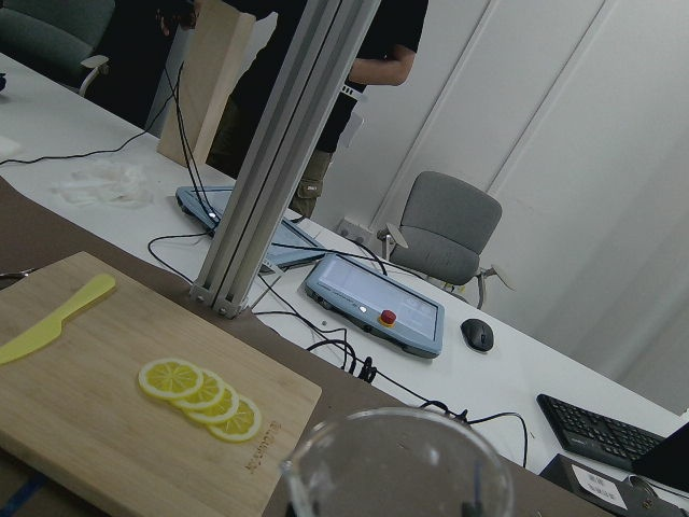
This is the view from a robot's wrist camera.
[request] Quick one: depth of the point at x=300, y=57 in metres? No need to be exact. Return JSON.
[reply] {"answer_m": 0.50}
[request] the point at x=234, y=307 or the point at x=531, y=52 nearer to camera
Return JSON.
[reply] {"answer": "point at x=234, y=307"}
[request] Give me the depth of the point at x=263, y=409. Use metres. No need to be exact. Return JSON.
[reply] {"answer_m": 0.50}
[request] Estimate the distance between the camera and the point at x=566, y=133. Use metres. No need to be exact. Return JSON.
[reply] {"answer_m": 2.23}
[request] Is the point at x=79, y=421 less than 0.19 m away from where the picture was taken? Return JSON.
[reply] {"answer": false}
[request] Give an estimate of the distance between the point at x=672, y=203 and the point at x=300, y=57. Use metres. No need to be exact. Return JSON.
[reply] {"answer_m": 2.32}
[request] What's the length of the vector from the point at x=531, y=52 to the point at x=234, y=307 in metres? No need to be exact. Return JSON.
[reply] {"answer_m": 2.03}
[request] More than 3 m between the camera and the point at x=672, y=203? Return JSON.
[reply] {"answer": false}
